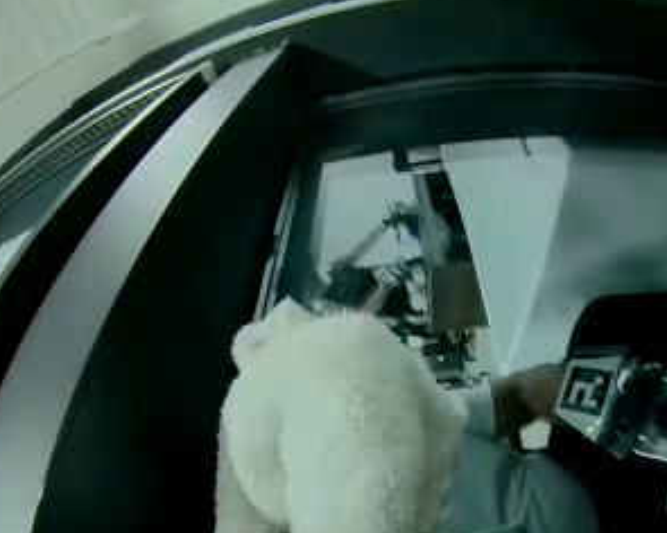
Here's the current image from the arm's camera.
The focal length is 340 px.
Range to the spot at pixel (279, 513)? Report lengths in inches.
The spot at pixel (279, 513) sits about 3 in away.

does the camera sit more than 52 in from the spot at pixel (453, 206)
Yes.

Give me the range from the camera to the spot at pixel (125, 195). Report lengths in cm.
18 cm or so.

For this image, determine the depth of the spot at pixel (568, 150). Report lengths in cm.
Around 46 cm.

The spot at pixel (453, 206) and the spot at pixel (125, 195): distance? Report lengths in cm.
My estimate is 167 cm.

